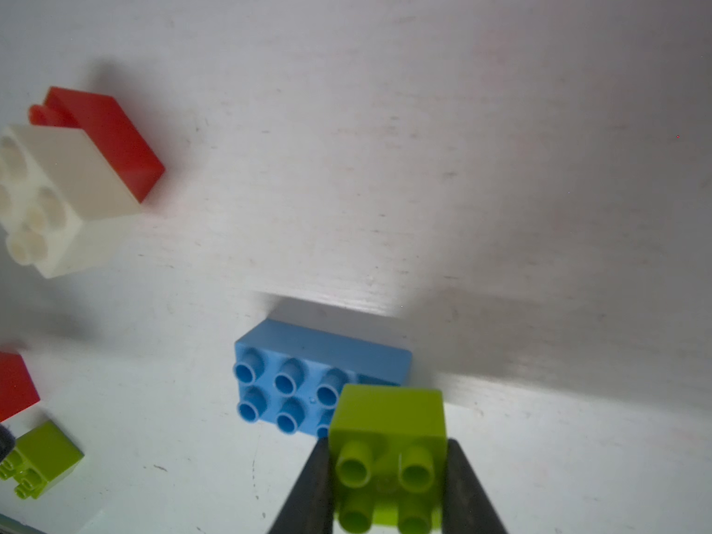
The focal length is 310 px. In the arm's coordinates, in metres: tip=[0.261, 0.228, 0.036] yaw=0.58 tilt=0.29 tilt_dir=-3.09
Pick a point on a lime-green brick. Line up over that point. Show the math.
Lime-green brick: at (388, 417)
Going straight down, the gripper lands at: (385, 457)
Offset right in the image ≈ 0.002 m
Offset up in the image ≈ 0.017 m
Image right, in the arm's axes = (cos(yaw), sin(yaw)) = (cos(0.58), sin(0.58)) = (0.836, 0.548)
Image up, in the arm's axes = (-sin(yaw), cos(yaw)) = (-0.548, 0.836)
Move = offset right × image right + offset up × image up = 0.002 × (0.836, 0.548) + 0.017 × (-0.548, 0.836) = (-0.008, 0.015) m
New position = tip + move = (0.261, 0.228) + (-0.008, 0.015) = (0.253, 0.243) m
Length of the move = √((-0.008)² + 0.015²) = 0.017 m
Lined up to begin with (within 0.02 m)? 0.017 < 0.02, so yes
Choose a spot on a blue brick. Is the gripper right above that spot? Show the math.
Blue brick: at (313, 353)
Going straight down, the gripper lands at: (385, 457)
Offset right in the image ≈ -0.031 m
Offset up in the image ≈ 0.019 m
Image right, in the arm's axes = (cos(yaw), sin(yaw)) = (cos(0.58), sin(0.58)) = (0.836, 0.548)
Image up, in the arm's axes = (-sin(yaw), cos(yaw)) = (-0.548, 0.836)
Move = offset right × image right + offset up × image up = -0.031 × (0.836, 0.548) + 0.019 × (-0.548, 0.836) = (-0.036, -0.001) m
New position = tip + move = (0.261, 0.228) + (-0.036, -0.001) = (0.225, 0.227) m
Length of the move = √((-0.036)² + (-0.001)²) = 0.036 m
Lined up (within 0.02 m)? 0.036 ≥ 0.02, so no
